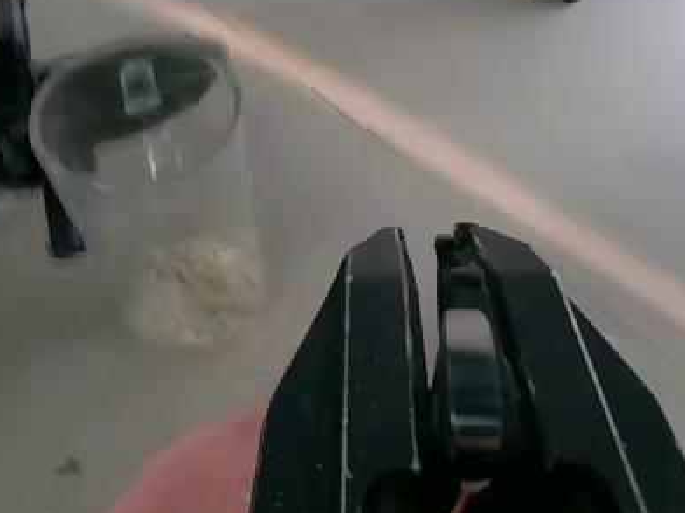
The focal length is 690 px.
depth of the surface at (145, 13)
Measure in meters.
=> 0.44 meters
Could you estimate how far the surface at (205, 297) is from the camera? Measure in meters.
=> 0.31 meters
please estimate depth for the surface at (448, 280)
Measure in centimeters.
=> 8 centimeters
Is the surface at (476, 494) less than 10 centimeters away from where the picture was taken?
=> Yes
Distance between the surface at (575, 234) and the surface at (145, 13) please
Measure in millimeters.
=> 302 millimeters
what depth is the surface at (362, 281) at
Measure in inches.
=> 3 inches
